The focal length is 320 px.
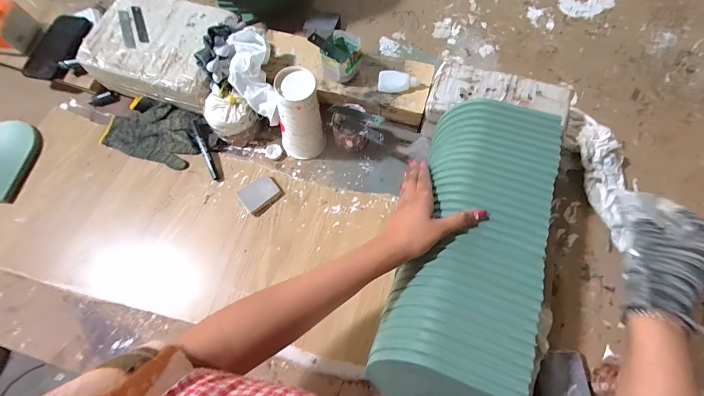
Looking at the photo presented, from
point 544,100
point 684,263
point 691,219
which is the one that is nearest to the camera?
point 684,263

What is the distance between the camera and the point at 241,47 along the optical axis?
0.499 m

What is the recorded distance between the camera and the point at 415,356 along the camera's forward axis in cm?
41.0

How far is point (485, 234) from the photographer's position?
426 millimetres

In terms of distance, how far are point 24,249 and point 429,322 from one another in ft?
2.443

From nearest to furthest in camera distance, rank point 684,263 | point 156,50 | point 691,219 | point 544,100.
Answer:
point 684,263
point 691,219
point 544,100
point 156,50

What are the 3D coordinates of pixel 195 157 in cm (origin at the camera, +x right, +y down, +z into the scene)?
(-30.5, -7.8, 62.4)

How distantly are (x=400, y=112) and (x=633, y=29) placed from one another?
1.892ft

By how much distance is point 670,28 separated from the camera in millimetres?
688

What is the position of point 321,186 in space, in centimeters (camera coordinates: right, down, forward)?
(-5.7, -2.2, 60.6)

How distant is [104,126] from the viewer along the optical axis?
65.0 cm

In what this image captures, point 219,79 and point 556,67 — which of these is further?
point 556,67

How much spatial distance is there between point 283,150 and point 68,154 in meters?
0.419

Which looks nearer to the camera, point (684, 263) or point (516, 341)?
point (684, 263)

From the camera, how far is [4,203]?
0.604 m

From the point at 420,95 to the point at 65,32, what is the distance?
69.6 cm

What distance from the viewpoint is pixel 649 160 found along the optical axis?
0.603 m

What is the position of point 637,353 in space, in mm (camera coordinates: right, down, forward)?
(261, 143, 293)

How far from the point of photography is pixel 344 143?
0.589m

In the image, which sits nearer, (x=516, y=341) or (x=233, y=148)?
(x=516, y=341)

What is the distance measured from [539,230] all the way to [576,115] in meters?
0.333

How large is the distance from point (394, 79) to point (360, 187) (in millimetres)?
204

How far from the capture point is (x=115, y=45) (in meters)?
0.593
